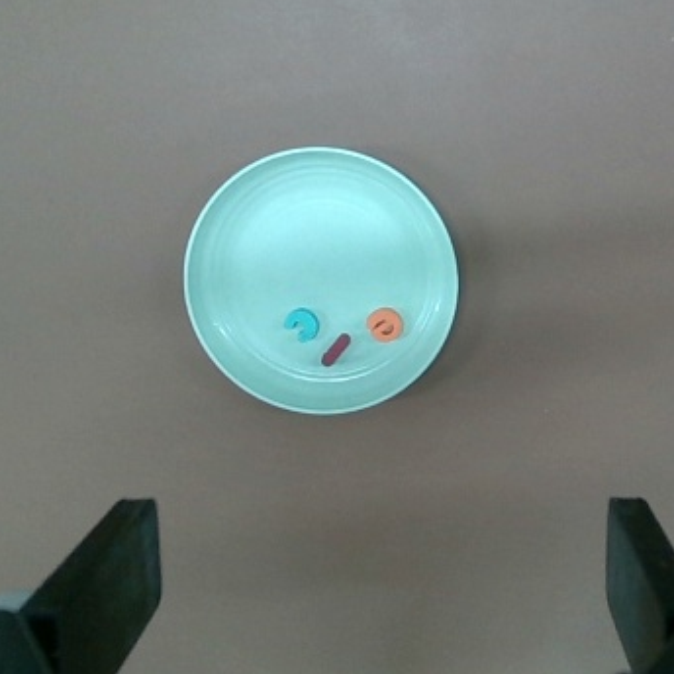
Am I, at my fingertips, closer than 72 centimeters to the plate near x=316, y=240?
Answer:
Yes
